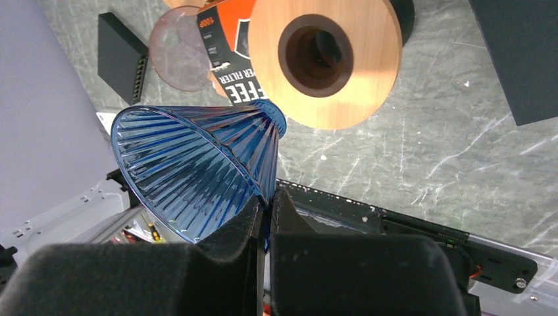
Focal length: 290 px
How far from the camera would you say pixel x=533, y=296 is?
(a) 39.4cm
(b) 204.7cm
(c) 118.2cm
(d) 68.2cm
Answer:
a
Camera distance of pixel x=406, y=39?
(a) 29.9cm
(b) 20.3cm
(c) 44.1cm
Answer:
a
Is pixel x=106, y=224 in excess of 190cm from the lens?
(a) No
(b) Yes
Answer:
a
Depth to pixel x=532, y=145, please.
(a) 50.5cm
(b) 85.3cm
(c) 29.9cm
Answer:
c
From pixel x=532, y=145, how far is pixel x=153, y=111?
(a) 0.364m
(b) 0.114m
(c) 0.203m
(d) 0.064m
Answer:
a
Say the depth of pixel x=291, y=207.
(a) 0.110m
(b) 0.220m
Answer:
a
